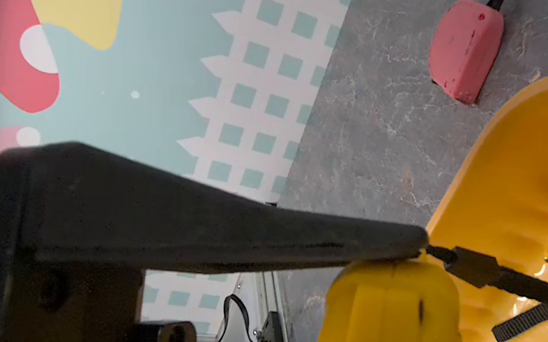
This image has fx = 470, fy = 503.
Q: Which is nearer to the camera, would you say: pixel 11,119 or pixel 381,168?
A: pixel 381,168
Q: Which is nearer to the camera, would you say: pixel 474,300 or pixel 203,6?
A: pixel 474,300
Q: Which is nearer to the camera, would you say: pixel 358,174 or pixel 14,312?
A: pixel 14,312
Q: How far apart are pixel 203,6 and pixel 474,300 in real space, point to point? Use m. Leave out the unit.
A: 0.517
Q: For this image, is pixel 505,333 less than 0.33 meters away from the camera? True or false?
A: True
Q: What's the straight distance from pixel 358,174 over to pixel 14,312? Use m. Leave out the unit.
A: 0.382
